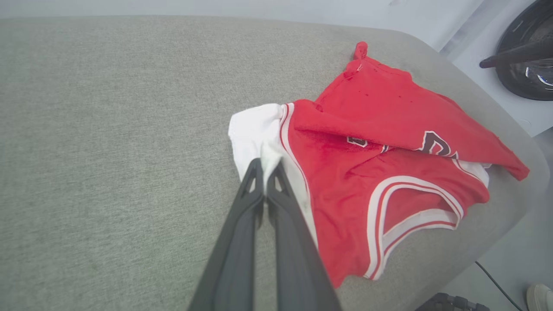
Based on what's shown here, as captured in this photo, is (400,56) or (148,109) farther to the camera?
(400,56)

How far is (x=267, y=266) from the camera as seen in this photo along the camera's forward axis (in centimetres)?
17.3

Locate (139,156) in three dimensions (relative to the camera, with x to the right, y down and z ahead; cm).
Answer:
(-12.5, 0.8, 19.0)

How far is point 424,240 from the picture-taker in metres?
0.219

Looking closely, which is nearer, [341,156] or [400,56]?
[341,156]

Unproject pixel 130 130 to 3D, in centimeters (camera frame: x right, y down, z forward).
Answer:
(-14.1, -1.7, 20.1)

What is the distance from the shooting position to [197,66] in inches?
10.86

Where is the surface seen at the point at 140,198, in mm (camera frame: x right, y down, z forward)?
(-113, 42, 172)

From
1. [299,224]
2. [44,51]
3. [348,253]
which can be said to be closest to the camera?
[299,224]

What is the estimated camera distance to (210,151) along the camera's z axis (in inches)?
8.23

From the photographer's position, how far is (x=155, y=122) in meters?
0.213

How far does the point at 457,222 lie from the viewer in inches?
9.40

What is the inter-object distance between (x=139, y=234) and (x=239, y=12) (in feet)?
2.005

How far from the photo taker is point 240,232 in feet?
0.219

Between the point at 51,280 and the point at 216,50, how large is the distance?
298mm

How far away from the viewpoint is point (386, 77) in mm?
351

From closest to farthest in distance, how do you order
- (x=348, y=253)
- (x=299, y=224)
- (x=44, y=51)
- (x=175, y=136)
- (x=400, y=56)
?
(x=299, y=224) → (x=348, y=253) → (x=175, y=136) → (x=44, y=51) → (x=400, y=56)

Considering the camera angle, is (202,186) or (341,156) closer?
(202,186)

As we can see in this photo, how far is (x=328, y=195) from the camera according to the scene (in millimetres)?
207

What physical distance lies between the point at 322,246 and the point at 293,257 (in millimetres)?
140

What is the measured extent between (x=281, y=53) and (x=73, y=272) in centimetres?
34.5

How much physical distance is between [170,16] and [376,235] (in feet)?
1.391

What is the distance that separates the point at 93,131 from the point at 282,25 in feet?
1.145
